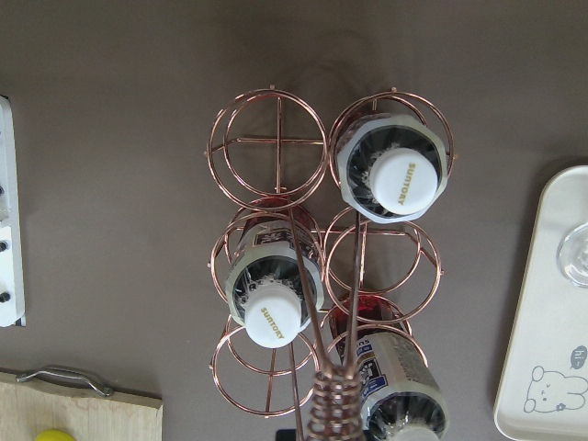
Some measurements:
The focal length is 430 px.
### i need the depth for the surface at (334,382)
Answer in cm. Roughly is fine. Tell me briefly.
About 17 centimeters from the camera.

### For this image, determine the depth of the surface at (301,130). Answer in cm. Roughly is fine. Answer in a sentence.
I'd estimate 41 centimeters.

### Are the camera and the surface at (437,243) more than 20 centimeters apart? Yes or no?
Yes

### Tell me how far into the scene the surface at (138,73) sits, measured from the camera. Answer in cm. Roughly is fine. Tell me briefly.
41 centimeters, roughly.

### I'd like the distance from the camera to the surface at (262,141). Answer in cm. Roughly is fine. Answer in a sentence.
It's about 41 centimeters away.

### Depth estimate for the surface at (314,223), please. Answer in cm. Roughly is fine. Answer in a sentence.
The camera is 42 centimeters from the surface at (314,223).

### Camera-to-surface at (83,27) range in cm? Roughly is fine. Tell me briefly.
40 centimeters or so.

